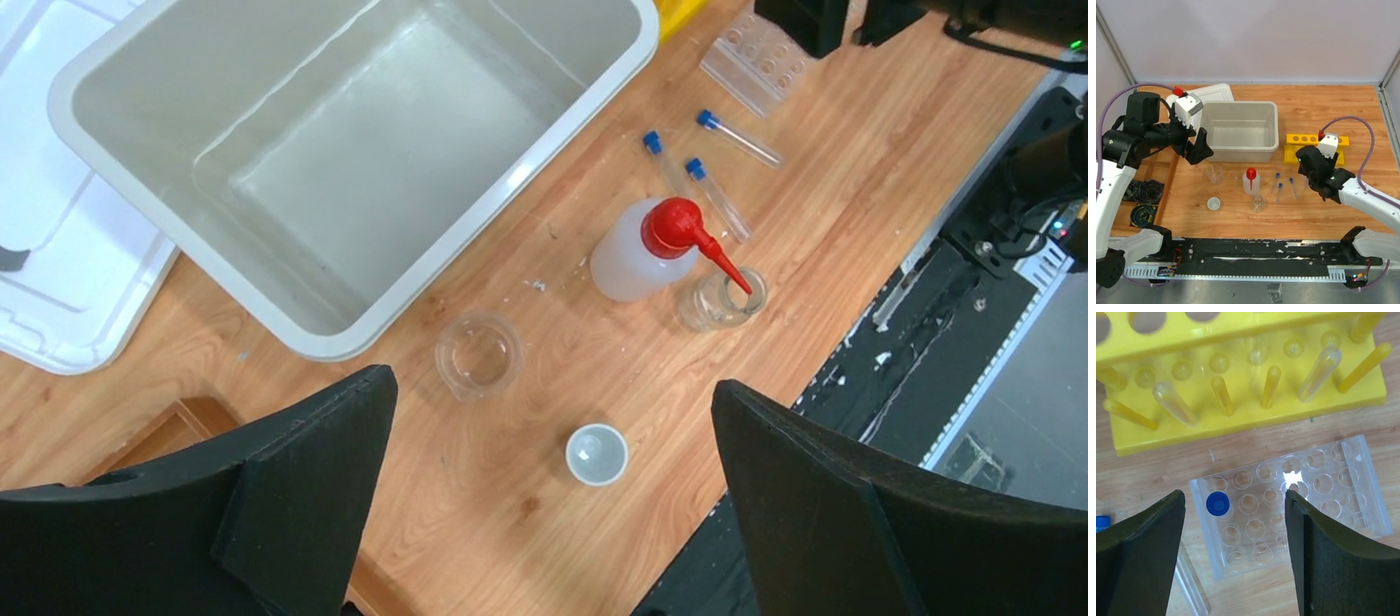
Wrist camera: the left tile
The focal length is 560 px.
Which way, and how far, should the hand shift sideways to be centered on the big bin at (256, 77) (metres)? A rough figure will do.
Best guess: 0.21 m left.
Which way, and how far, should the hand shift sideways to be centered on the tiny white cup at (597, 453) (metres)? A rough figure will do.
Best guess: 0.03 m right.
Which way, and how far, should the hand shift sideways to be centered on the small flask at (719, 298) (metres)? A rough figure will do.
Best guess: 0.12 m right.
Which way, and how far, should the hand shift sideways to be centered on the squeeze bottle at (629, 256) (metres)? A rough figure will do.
Best guess: 0.05 m right.
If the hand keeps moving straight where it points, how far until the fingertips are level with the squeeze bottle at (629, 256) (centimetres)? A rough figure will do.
Approx. 18 cm.
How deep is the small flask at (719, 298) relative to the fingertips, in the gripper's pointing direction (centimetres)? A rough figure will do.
20 cm in the pointing direction.
